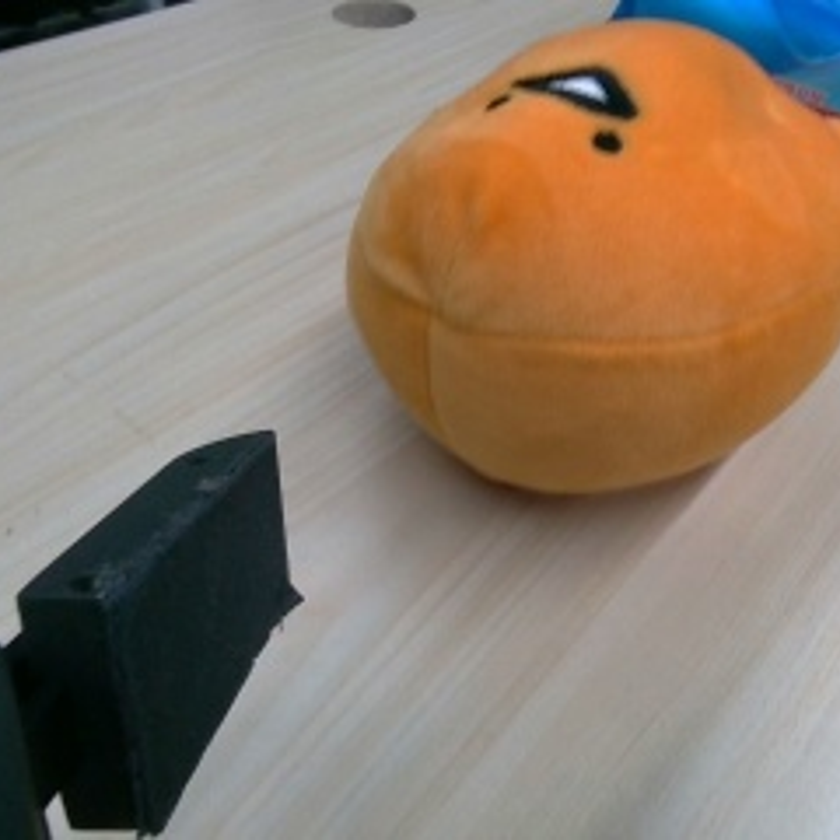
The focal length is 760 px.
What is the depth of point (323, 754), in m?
0.164
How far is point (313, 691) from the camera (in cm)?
17.3
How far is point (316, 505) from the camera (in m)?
0.208
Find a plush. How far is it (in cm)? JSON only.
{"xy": [614, 222], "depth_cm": 14.3}
